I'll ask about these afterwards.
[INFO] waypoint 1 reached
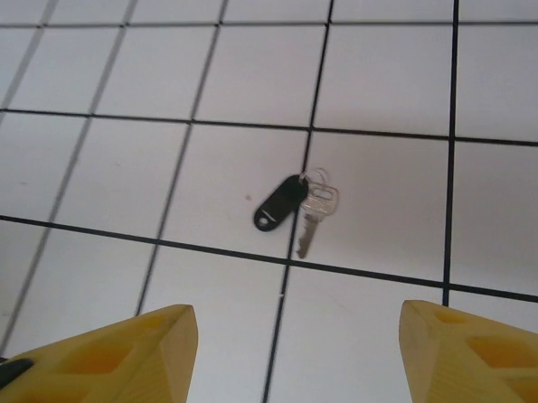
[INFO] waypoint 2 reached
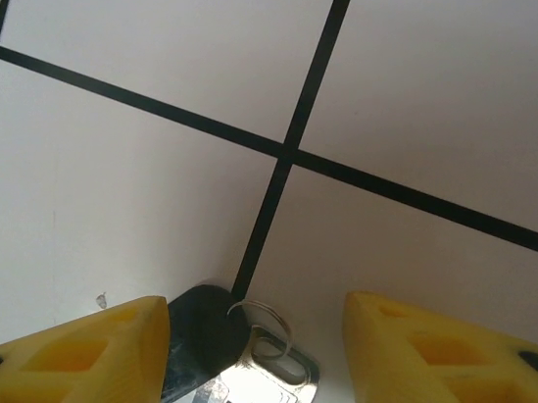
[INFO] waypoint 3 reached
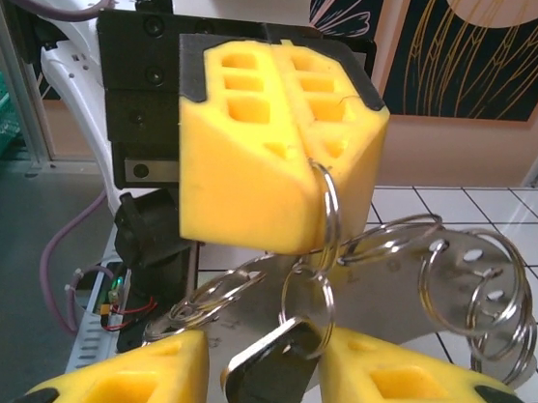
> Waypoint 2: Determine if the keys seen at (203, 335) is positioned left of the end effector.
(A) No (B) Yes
B
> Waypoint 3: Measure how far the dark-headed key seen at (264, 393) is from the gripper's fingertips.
1.0 cm
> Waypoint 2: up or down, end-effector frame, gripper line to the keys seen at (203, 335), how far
1.0 cm down
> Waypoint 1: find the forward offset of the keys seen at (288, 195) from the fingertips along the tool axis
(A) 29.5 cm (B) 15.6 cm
B
